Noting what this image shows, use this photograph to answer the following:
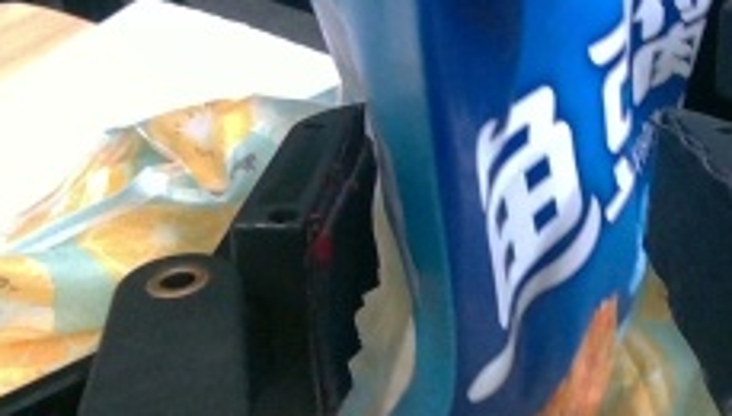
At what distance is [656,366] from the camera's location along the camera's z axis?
0.225 metres

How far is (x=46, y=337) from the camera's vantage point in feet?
0.693

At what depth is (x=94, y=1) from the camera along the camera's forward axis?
1332mm

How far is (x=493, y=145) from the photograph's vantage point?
0.294 feet

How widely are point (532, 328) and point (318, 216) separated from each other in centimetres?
5.2

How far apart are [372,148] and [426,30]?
0.063ft

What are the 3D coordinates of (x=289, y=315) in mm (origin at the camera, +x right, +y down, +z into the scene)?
(-8, 11, 77)

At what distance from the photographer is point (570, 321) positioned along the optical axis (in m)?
0.123

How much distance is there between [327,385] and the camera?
3.24 inches

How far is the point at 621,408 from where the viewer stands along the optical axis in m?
0.221

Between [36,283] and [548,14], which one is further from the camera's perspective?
[36,283]

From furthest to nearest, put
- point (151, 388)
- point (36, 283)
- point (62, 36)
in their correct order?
point (62, 36)
point (36, 283)
point (151, 388)

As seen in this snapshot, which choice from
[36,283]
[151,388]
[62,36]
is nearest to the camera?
[151,388]

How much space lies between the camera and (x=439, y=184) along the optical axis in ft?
0.276

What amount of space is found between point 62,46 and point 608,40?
1.099ft

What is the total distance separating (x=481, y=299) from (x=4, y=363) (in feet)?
0.502

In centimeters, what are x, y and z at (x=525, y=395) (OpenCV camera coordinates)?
(2.7, 3.1, 11.5)

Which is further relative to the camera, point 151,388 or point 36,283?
point 36,283

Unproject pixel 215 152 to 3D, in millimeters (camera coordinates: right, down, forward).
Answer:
(-51, -20, 246)

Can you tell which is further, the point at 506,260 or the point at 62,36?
the point at 62,36

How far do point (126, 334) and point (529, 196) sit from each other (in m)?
0.060

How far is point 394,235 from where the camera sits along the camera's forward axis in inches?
3.24
